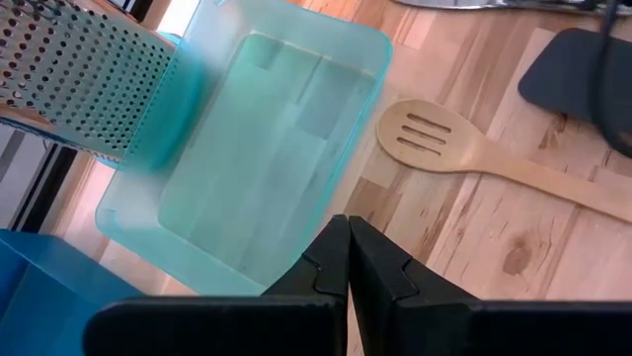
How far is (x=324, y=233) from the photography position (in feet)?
0.29

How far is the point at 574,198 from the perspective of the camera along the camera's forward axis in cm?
26.6

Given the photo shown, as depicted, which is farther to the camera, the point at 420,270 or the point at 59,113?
the point at 59,113

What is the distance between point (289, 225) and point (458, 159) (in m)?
0.17

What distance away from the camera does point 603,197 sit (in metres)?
0.26

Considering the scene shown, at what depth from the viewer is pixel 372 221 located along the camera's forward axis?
30.3cm

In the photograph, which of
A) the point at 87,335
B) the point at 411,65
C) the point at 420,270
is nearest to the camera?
the point at 87,335

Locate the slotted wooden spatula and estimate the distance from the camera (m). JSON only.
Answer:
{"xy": [464, 148], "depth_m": 0.289}

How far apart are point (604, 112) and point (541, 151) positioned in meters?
0.06

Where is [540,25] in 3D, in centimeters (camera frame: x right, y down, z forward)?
(20.7, -14.4, 29.4)

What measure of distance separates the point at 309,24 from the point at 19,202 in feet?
1.29

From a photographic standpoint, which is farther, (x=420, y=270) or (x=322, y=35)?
(x=322, y=35)

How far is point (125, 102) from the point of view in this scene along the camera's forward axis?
0.28 meters

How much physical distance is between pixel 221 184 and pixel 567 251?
0.33 meters

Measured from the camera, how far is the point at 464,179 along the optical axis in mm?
291

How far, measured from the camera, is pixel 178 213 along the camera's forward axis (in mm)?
346

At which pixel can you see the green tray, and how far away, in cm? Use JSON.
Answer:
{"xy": [256, 157], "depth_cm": 33.6}

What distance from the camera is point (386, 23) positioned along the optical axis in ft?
1.07

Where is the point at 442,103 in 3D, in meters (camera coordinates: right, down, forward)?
(0.119, -0.073, 0.303)
